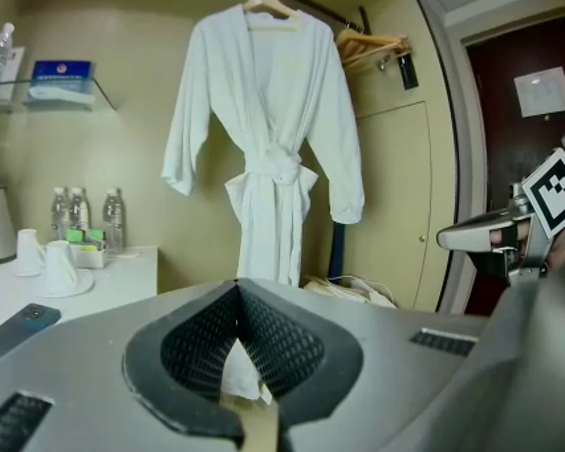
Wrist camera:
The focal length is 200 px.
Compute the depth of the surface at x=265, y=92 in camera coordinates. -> Roughly 479 millimetres.
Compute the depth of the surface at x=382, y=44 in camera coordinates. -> Roughly 541 millimetres.
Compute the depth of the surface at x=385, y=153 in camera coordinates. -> Roughly 851 millimetres.
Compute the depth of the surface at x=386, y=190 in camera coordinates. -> Roughly 886 millimetres.
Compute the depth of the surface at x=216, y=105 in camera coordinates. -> Roughly 460 millimetres.
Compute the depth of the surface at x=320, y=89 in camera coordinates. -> Roughly 494 millimetres.
